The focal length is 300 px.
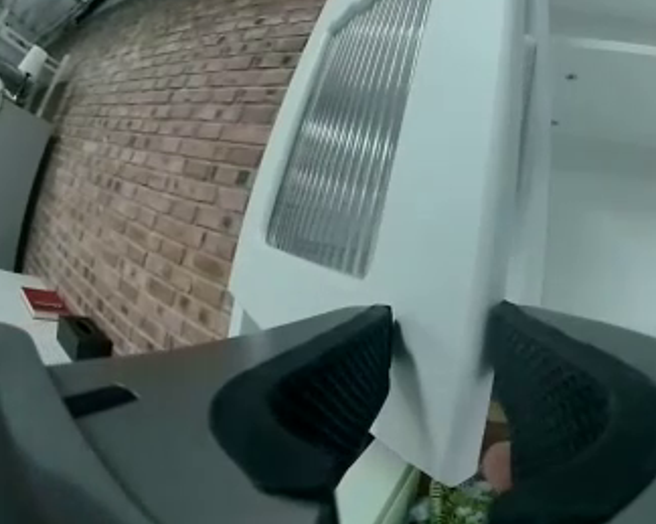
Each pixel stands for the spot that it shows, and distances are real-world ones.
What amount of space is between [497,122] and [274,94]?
0.828 metres

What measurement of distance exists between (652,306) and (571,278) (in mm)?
146

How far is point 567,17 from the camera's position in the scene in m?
0.345

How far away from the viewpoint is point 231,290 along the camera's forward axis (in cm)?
30.7

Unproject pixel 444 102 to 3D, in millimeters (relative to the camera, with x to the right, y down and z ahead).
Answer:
(43, -61, 102)

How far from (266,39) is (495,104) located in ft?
3.322

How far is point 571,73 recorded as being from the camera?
0.225 m

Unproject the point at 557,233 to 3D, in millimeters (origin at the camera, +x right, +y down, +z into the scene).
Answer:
(350, -23, 394)

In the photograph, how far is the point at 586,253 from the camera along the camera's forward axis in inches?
14.64

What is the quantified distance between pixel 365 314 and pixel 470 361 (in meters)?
0.040

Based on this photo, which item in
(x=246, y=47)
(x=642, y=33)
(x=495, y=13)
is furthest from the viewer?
(x=246, y=47)

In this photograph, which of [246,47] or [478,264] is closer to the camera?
[478,264]

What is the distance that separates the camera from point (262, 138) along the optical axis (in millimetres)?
782

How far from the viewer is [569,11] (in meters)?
0.337

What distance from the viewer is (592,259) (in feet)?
1.205

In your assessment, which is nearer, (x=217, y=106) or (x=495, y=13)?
(x=495, y=13)

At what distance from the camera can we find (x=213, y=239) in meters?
0.831

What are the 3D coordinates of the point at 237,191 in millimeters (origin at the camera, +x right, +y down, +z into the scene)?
(-232, -168, 804)

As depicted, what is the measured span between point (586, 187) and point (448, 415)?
0.473 meters

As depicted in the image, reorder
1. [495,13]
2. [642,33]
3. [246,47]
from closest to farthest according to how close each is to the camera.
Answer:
[495,13] < [642,33] < [246,47]

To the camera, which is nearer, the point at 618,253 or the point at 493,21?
the point at 493,21

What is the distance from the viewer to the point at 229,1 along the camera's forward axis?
98.7 centimetres

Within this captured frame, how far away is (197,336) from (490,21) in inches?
35.34
